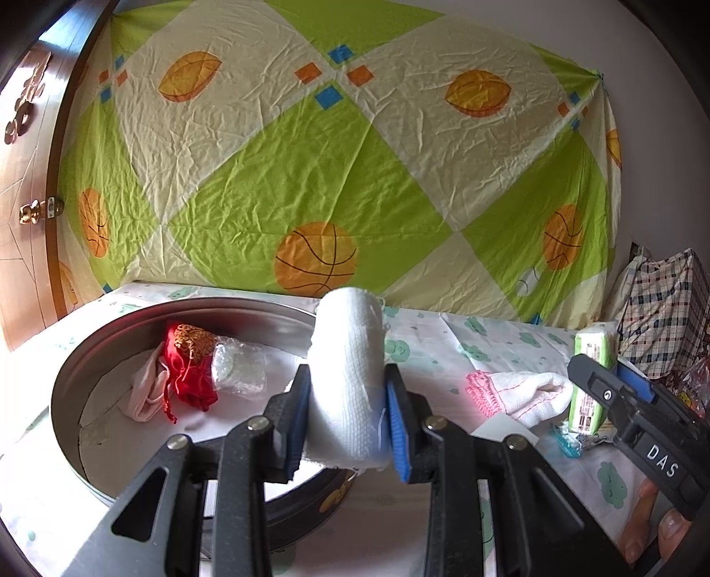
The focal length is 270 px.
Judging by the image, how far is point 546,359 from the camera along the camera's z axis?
37.2cm

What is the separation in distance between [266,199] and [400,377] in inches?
16.08

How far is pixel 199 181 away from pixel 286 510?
0.499 m

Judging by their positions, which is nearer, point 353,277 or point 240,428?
point 240,428

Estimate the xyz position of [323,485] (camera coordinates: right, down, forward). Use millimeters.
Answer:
(-12, 91, 114)

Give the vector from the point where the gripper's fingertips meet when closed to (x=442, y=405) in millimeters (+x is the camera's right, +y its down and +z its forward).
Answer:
(102, 74, 135)

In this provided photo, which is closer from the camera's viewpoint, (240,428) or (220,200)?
(240,428)

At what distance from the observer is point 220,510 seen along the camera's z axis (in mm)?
43

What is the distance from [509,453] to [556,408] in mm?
225

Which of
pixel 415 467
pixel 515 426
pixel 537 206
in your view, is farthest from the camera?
pixel 537 206

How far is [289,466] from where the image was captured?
0.224ft

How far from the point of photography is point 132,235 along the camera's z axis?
428mm

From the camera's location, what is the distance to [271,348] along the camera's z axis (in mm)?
319

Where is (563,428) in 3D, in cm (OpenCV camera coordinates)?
(22.7, 13.1, 19.4)

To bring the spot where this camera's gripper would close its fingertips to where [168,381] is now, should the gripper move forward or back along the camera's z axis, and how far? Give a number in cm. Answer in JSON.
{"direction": "forward", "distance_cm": 6.2}

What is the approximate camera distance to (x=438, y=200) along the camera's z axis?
0.431 meters

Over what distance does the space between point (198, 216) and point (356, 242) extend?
29.5cm

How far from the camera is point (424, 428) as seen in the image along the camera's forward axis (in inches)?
2.99

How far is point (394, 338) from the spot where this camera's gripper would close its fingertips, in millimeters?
283

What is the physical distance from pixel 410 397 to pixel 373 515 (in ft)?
0.387

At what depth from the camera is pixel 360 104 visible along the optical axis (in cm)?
36.5

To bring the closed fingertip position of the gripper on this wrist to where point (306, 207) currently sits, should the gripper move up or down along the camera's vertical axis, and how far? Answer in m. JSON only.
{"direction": "up", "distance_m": 0.195}

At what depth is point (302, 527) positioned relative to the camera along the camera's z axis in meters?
0.115

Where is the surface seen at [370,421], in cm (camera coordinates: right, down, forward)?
(0.8, 4.2, 9.1)

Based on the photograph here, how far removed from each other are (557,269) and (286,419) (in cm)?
66.0

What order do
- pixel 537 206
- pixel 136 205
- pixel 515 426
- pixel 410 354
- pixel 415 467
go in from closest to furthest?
1. pixel 415 467
2. pixel 515 426
3. pixel 410 354
4. pixel 136 205
5. pixel 537 206

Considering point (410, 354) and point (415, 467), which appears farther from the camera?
point (410, 354)
